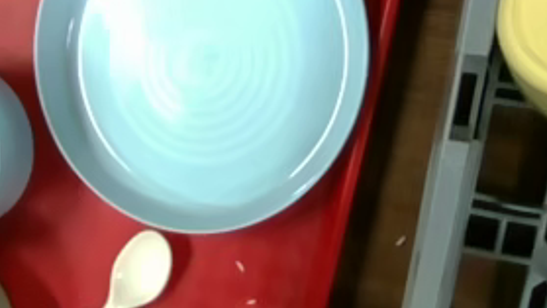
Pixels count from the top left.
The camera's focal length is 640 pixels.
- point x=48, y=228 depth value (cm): 38.6
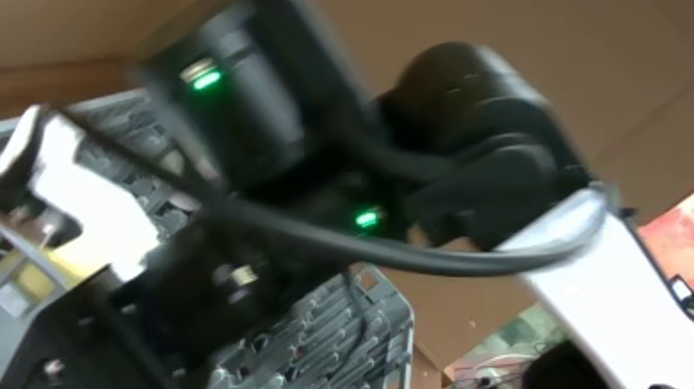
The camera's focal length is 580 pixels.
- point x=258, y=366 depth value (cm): 62.4
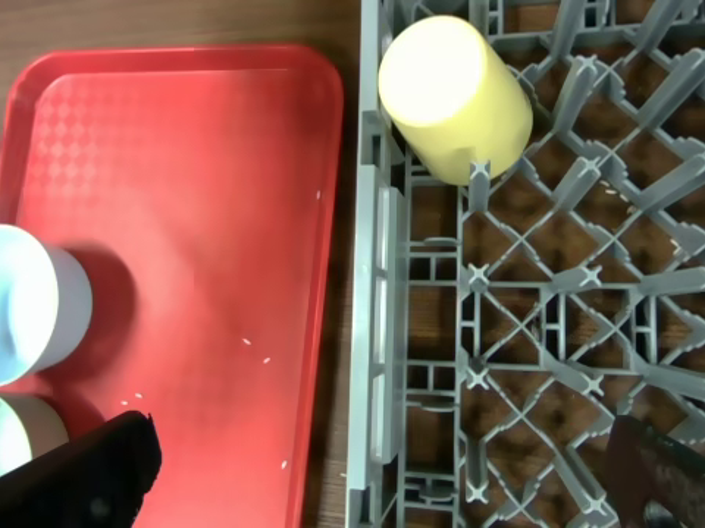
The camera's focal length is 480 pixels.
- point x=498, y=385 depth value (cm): 29.9
